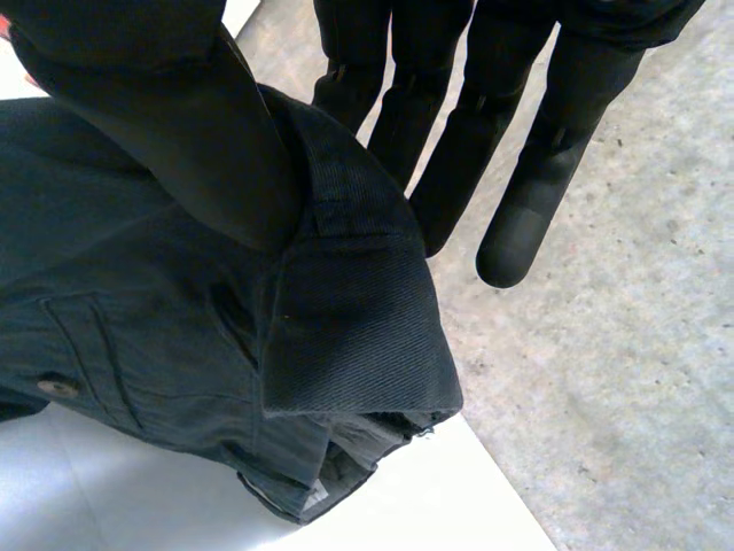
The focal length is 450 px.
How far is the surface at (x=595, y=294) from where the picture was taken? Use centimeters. Around 59.9 cm.
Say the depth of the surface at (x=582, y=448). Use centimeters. Roughly 61.9 cm.
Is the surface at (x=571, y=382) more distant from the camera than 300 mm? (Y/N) Y.
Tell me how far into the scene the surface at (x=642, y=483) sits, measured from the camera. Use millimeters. Around 584 mm.
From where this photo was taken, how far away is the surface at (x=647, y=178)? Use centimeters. Roughly 56.6 cm from the viewpoint.
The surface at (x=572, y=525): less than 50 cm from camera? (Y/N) N.
